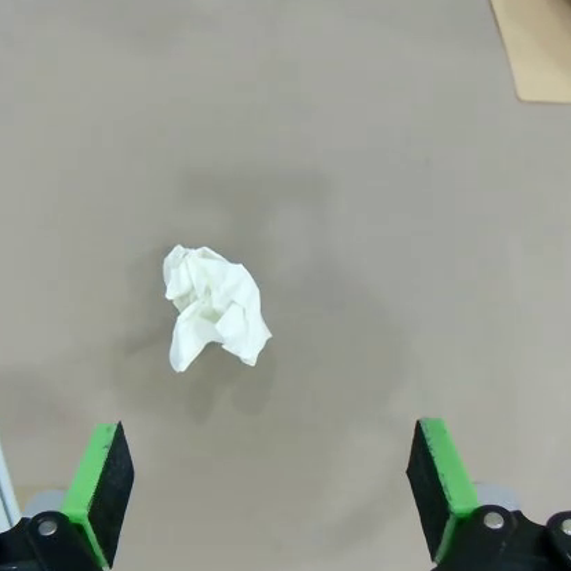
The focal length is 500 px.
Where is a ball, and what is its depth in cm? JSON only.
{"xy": [211, 306], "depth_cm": 23.7}
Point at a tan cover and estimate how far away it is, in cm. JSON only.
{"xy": [567, 44], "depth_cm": 27.1}
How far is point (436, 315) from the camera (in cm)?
27.3
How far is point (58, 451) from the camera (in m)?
0.26
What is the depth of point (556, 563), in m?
0.08
